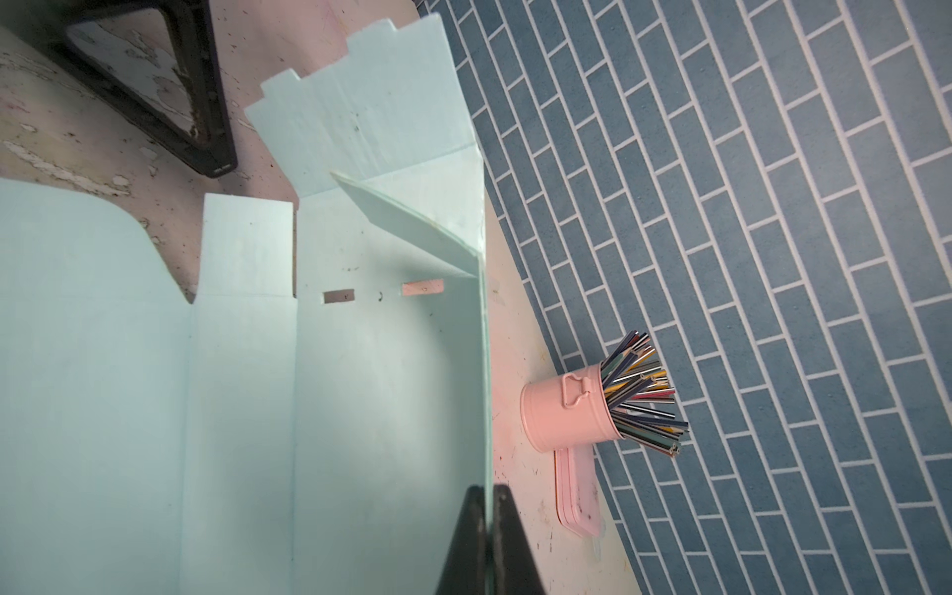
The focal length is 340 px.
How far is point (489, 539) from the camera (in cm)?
7.4
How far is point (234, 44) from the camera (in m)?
0.269
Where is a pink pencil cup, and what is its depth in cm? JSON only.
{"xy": [563, 405], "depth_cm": 42.6}
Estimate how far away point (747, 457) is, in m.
0.532
